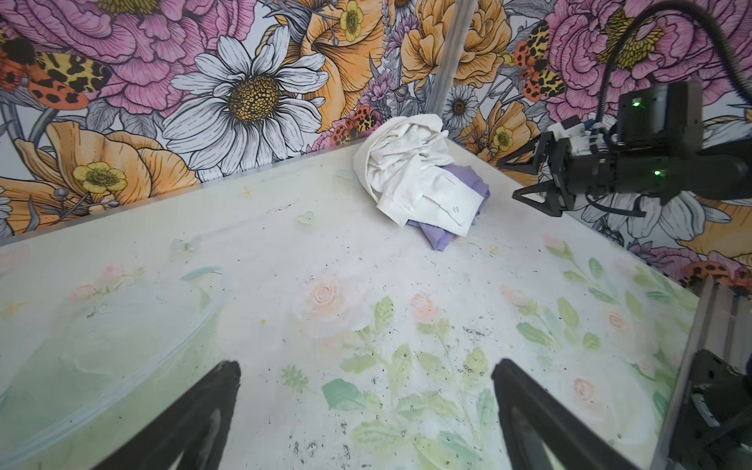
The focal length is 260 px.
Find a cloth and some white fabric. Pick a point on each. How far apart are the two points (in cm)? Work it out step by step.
Cloth: at (440, 237), depth ≈ 48.1 cm
White fabric: at (400, 155), depth ≈ 51.8 cm
Gap across the image ≈ 16.3 cm
Depth gap = 51.8 − 48.1 = 3.7 cm
Total distance = √(gap across the image² + depth gap²) = √(16.3² + 3.7²) = 16.7 cm
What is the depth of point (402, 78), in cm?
72.9
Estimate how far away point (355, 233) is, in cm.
48.8
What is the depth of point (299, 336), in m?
0.35
